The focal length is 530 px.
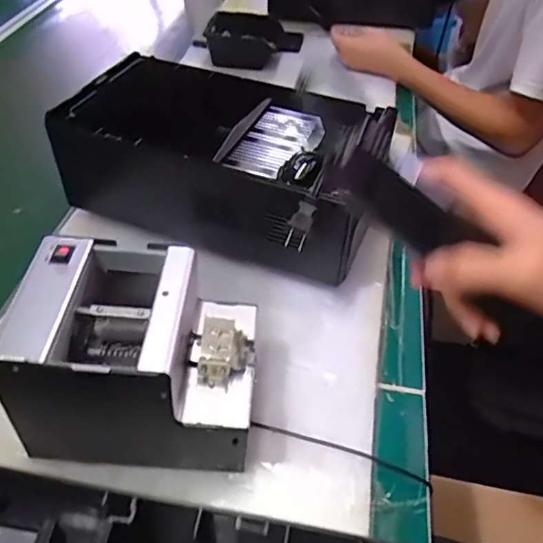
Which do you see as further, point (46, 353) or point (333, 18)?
point (333, 18)

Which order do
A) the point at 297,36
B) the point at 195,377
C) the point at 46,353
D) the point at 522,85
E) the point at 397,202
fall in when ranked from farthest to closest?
the point at 297,36 → the point at 522,85 → the point at 195,377 → the point at 46,353 → the point at 397,202

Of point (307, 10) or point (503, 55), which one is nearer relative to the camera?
point (503, 55)

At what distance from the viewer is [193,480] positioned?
44.2cm

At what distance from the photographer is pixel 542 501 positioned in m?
0.749

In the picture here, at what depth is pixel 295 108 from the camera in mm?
646

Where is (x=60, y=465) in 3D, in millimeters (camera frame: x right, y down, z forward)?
(-175, 161, 441)

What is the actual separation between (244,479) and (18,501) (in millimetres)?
180

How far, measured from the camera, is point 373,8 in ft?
3.747

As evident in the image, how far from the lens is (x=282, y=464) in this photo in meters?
0.452

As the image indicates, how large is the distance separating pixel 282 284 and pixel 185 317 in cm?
16.4

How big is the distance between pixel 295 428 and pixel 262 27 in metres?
0.804

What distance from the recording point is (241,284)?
0.582 metres

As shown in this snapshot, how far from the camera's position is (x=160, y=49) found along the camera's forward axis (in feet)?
4.140

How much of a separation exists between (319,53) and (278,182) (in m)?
0.609

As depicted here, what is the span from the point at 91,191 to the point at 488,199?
0.478 m

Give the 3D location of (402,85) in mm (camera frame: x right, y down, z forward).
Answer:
(235, -332, 951)

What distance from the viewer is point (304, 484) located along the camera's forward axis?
439mm

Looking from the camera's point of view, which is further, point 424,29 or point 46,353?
point 424,29

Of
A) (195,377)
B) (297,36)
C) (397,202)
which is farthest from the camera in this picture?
(297,36)

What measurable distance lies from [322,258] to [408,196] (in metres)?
0.266

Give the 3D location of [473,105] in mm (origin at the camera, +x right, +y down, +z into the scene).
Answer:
(340, -280, 897)

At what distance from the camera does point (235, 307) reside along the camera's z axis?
475mm
